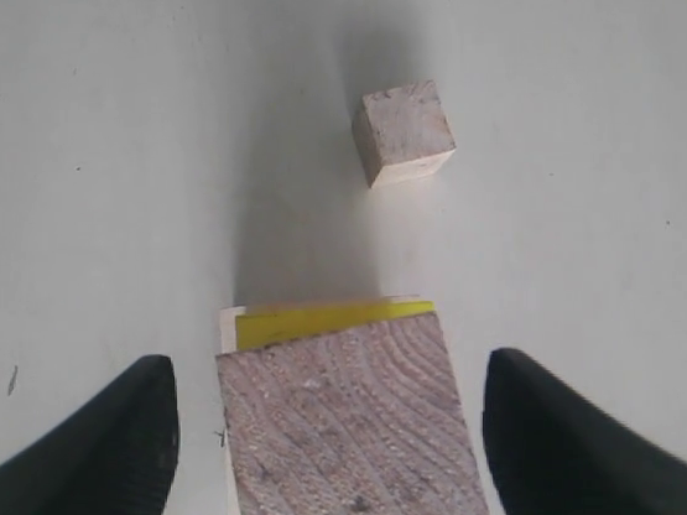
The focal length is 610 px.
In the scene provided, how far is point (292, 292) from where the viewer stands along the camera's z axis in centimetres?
32.4

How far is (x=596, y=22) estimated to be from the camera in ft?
1.229

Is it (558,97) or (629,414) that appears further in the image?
(558,97)

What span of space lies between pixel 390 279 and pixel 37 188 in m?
0.193

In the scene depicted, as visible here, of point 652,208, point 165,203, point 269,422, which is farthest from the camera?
point 652,208

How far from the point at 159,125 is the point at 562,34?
0.245 meters

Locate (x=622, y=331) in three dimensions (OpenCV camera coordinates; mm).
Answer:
(151, 40, 341)

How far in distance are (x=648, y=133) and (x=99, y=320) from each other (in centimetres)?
32.5

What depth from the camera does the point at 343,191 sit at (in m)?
0.336

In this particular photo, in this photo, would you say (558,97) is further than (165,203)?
Yes

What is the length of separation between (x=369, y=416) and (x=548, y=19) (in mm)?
325

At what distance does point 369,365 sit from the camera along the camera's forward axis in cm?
12.9

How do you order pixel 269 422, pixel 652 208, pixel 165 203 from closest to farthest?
1. pixel 269 422
2. pixel 165 203
3. pixel 652 208

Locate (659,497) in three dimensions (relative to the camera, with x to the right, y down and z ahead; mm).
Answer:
(35, 27, 71)

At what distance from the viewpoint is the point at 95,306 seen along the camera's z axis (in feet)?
1.021

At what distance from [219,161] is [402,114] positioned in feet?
0.339

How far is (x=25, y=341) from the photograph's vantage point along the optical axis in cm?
30.5

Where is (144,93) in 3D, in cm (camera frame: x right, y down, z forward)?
(-11.1, -9.1, 33.4)

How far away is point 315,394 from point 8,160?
0.271 m

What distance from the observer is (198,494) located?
3.69 inches

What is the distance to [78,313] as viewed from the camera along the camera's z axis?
310mm

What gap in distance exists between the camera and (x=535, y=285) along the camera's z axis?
340mm
